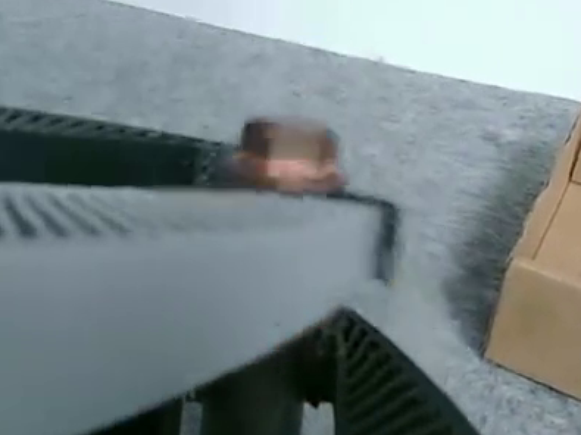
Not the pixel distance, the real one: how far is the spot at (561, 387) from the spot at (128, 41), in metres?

0.439 meters

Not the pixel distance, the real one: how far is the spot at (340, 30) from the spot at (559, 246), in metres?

0.255 meters

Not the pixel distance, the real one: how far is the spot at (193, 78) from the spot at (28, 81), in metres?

0.119 meters

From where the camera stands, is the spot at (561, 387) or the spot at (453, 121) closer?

The spot at (561, 387)

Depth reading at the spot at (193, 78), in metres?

0.490 meters

